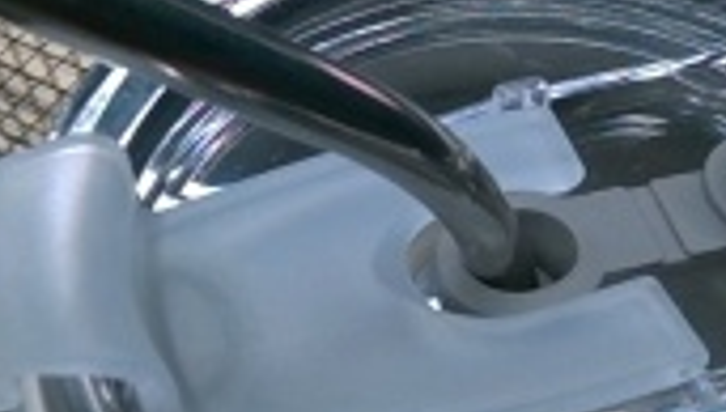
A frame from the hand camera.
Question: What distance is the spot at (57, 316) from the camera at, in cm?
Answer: The spot at (57, 316) sits about 6.5 centimetres away.

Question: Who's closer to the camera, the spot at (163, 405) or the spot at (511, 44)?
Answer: The spot at (163, 405), I think.

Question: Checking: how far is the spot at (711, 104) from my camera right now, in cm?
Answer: The camera is 9.9 centimetres from the spot at (711, 104).

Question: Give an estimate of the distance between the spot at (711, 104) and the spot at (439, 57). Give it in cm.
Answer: Roughly 3.1 centimetres.

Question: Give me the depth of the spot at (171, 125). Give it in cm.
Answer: It's about 9.7 centimetres away.

